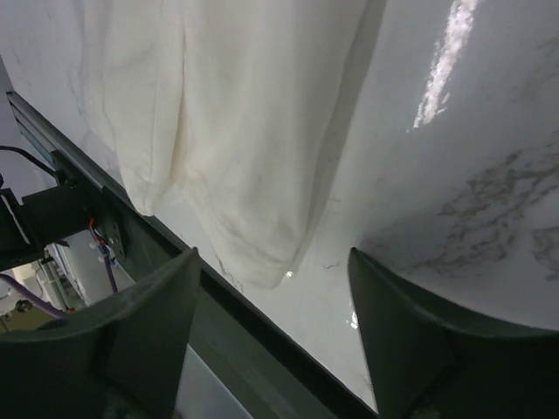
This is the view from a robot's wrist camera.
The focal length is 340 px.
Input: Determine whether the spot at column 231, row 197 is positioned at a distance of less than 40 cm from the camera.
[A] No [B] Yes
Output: B
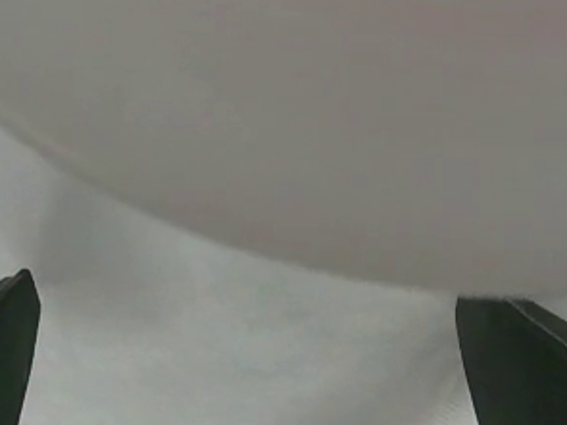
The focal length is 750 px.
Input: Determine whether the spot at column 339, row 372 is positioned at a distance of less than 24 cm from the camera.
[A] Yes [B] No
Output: A
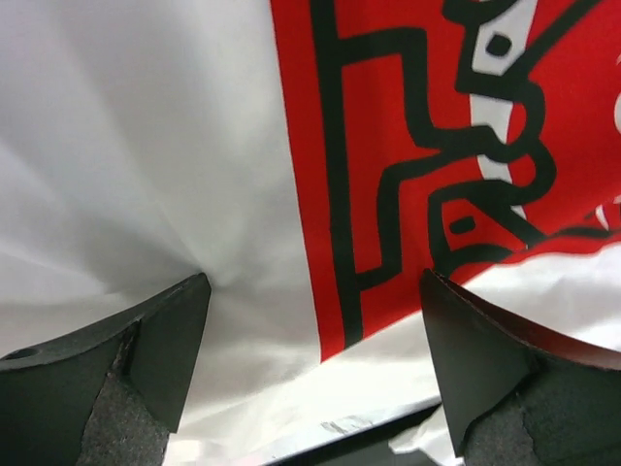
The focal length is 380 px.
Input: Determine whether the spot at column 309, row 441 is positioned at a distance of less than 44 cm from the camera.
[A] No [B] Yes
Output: B
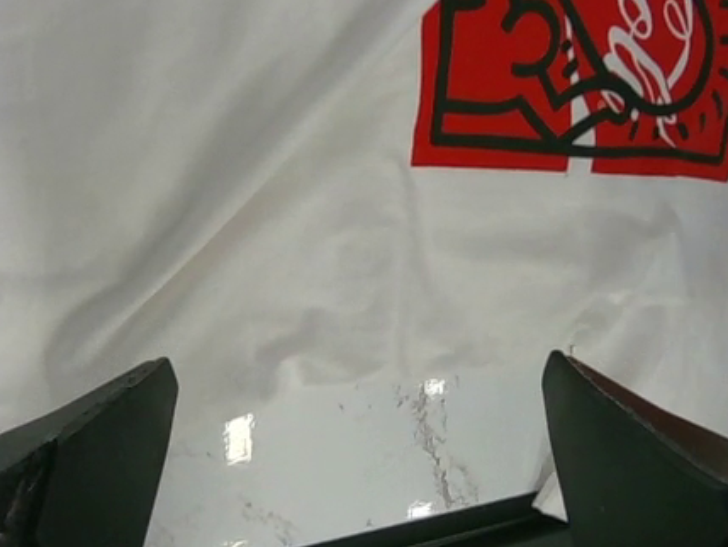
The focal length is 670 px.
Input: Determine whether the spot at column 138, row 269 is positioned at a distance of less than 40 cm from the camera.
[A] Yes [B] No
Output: A
